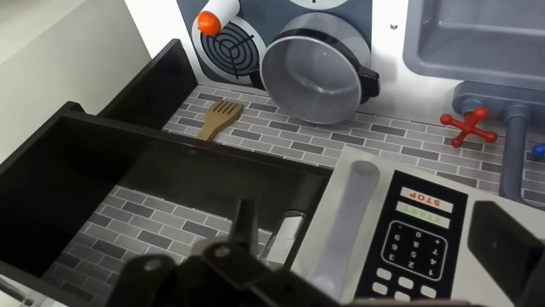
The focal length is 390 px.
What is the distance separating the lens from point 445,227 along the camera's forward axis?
267mm

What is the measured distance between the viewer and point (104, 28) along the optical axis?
84.5 centimetres

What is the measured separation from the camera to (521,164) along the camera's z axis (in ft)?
1.19

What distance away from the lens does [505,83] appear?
0.41 meters

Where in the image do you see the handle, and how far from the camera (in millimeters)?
[349, 229], 255 millimeters

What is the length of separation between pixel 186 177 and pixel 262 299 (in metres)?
0.35

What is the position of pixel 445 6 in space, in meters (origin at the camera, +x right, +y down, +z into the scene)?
(0.201, -0.170, 0.453)

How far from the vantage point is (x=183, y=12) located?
1.792 feet

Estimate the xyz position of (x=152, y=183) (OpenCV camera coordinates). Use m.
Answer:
(-0.141, 0.036, 0.472)

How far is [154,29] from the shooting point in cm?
59.6

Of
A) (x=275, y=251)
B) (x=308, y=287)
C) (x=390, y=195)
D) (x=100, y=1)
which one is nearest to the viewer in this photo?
(x=308, y=287)

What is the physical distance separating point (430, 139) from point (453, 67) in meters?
0.10

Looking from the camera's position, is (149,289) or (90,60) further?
(90,60)

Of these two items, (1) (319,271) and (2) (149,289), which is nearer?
(2) (149,289)

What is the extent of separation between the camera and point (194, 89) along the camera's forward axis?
63.6 centimetres

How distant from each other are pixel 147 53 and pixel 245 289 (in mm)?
943

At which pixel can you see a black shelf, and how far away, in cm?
[174,165], 41.5 cm

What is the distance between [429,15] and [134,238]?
1.362 feet

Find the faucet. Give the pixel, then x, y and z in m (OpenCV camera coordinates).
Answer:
(511, 154), at (0.232, 0.001, 0.372)

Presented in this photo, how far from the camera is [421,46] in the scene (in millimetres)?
435
